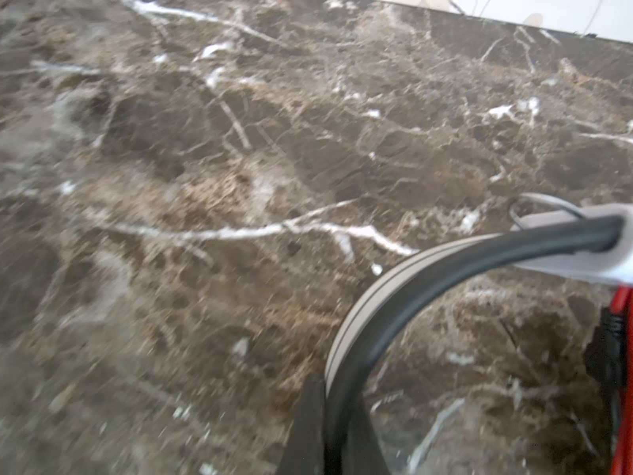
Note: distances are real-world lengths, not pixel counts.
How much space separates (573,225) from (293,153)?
0.145m

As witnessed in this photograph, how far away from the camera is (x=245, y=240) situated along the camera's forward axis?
15.7 centimetres

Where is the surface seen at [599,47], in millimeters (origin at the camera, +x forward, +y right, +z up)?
(214, 242, 151)

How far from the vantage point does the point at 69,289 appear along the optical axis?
0.483 feet

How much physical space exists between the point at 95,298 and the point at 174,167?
3.14 inches

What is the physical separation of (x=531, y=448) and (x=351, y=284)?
0.376ft

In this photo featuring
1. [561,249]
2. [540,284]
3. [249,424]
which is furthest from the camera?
[540,284]

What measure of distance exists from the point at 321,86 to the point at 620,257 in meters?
0.184

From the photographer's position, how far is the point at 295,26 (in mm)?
212

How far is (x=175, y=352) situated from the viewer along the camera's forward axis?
0.138m

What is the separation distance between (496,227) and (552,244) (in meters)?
0.112

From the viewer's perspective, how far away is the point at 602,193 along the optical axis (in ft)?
0.558

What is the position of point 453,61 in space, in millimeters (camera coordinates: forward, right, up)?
(204, 109, 129)

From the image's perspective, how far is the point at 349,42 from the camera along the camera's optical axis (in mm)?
208

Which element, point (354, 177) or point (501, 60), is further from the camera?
point (501, 60)

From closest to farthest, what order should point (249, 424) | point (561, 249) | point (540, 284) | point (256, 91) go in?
point (561, 249), point (249, 424), point (540, 284), point (256, 91)

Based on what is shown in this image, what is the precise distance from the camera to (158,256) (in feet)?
0.503

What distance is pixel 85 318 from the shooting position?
0.469ft

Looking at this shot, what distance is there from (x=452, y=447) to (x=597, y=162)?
20.4 centimetres

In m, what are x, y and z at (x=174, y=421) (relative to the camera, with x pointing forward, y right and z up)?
(0.129, -0.066, -0.081)

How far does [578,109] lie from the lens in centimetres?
19.2

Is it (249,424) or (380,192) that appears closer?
(249,424)

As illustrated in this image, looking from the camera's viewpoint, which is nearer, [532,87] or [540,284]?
[540,284]
